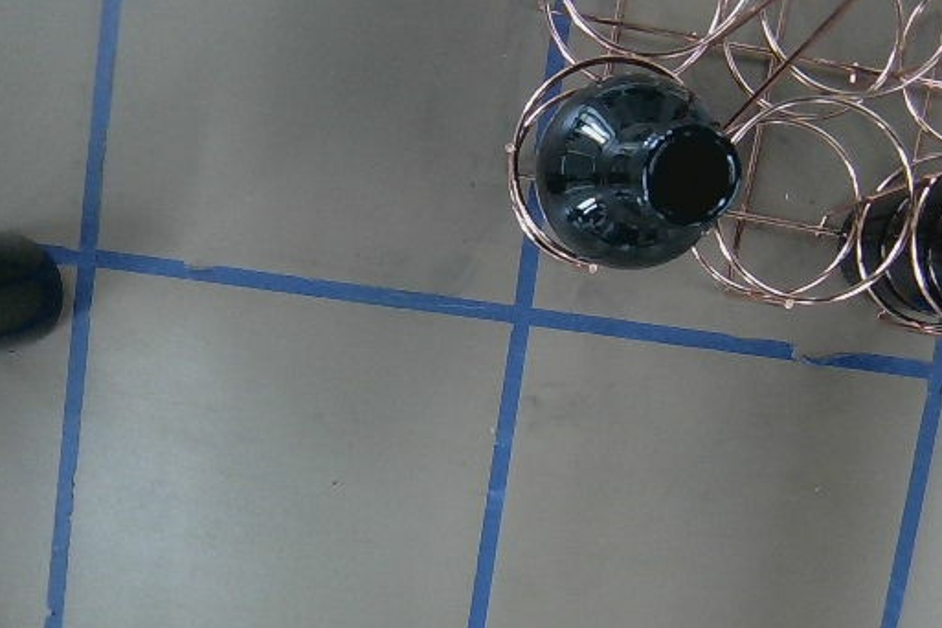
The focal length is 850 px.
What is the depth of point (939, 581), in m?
0.494
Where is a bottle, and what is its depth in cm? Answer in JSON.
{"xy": [636, 168], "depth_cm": 22.7}
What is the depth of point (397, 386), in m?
0.483
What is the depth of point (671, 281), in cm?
47.6
